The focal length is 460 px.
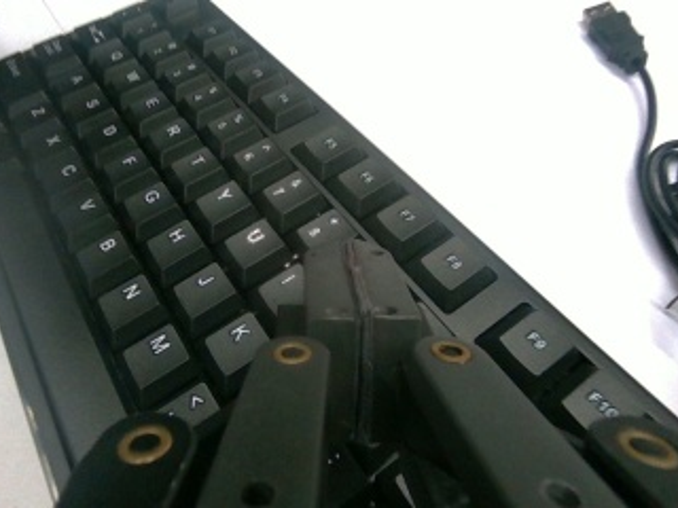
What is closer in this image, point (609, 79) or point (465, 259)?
point (465, 259)

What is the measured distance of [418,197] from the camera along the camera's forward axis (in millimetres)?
143

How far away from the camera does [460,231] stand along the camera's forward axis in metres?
0.14

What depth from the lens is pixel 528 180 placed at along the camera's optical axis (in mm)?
177

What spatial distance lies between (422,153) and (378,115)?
0.03 meters

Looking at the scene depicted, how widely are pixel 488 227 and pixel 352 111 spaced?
76 mm

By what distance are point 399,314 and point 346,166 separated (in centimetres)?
8.4

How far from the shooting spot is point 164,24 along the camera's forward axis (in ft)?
0.65

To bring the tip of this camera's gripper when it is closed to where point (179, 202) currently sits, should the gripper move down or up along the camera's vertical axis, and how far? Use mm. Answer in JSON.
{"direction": "up", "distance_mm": 23}

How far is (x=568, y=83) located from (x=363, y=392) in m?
0.19

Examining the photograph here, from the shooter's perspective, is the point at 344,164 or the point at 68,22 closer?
the point at 344,164

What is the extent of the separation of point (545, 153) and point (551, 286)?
0.199 feet

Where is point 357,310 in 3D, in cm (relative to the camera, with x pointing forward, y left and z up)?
(7.9, -0.3, -0.9)

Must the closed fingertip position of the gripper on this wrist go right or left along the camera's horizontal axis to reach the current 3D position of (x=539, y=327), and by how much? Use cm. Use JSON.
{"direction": "right", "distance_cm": 5.0}

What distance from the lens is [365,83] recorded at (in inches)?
8.09

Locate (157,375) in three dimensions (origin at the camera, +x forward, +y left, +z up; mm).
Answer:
(111, 45, -30)

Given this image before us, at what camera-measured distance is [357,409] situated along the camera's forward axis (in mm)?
78

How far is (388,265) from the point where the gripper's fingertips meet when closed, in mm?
22

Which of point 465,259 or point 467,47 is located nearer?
point 465,259

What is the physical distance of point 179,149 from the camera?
15.4 centimetres

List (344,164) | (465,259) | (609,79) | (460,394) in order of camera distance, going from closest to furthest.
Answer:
(460,394), (465,259), (344,164), (609,79)

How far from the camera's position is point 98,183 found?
152 mm

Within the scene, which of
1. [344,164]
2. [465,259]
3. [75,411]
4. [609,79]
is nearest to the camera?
[75,411]

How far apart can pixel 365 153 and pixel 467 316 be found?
63 mm

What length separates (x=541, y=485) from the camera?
48 mm

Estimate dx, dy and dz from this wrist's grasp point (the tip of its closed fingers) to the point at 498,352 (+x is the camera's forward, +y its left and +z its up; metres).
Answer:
(0.004, -0.039, -0.018)

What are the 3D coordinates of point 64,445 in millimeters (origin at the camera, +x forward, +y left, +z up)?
(106, 66, -46)
